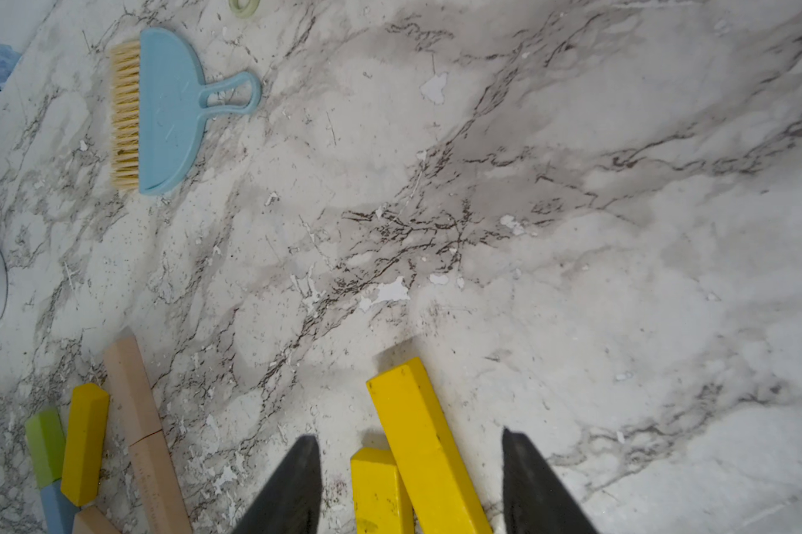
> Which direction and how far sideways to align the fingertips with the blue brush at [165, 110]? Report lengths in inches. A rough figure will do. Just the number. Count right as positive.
-7
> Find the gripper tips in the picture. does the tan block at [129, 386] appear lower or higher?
higher
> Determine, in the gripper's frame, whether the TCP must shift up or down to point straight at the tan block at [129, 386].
down
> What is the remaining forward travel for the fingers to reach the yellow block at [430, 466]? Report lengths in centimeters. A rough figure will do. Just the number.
7
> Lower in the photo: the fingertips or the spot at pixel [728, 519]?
the spot at pixel [728, 519]
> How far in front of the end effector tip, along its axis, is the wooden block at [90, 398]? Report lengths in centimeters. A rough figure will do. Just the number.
17
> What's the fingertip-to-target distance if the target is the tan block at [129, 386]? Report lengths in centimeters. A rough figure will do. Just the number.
31
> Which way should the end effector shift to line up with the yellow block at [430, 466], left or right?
right
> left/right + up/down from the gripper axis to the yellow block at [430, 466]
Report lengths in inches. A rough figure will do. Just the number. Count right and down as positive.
[1, 4]
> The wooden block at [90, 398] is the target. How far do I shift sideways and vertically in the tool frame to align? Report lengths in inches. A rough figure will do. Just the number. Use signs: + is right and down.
[-10, 7]
